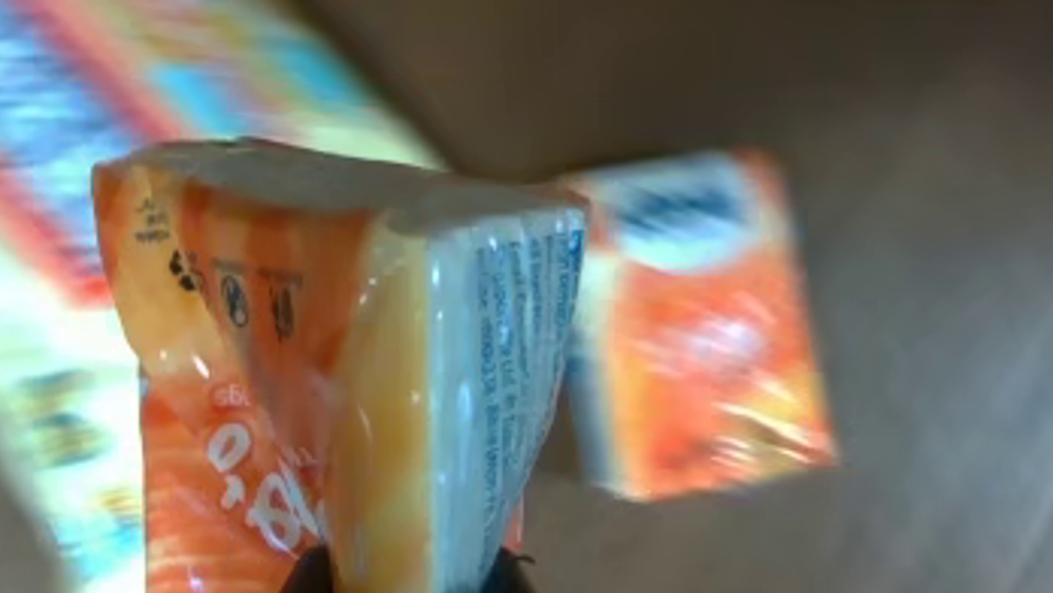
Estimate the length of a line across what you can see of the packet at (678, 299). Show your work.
Real span ≈ 7.6 cm
Endpoints: (653, 163), (714, 487)
Apparent span = sqrt((714 - 653)^2 + (487 - 163)^2) = 330 px
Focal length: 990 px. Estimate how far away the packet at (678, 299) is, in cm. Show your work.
Depth = focal length * real span / apparent span = 990 * 7.6 / 330 = 22.8 cm
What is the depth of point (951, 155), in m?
0.255
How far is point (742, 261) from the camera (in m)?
0.225
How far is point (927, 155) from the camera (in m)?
0.254
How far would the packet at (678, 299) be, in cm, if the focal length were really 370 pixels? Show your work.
Depth = focal length * real span / apparent span = 370 * 7.6 / 330 = 8.5 cm
